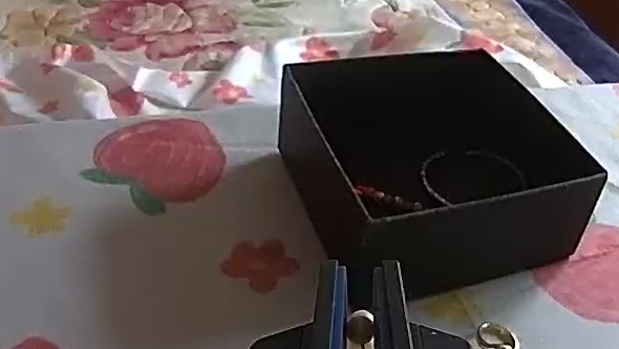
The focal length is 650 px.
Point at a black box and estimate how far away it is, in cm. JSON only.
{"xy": [351, 119], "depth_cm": 37.0}
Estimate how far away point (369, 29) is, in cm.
115.9
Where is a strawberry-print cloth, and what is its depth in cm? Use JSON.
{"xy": [37, 304], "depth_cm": 25.9}
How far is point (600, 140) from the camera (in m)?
0.426
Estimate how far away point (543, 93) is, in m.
0.471
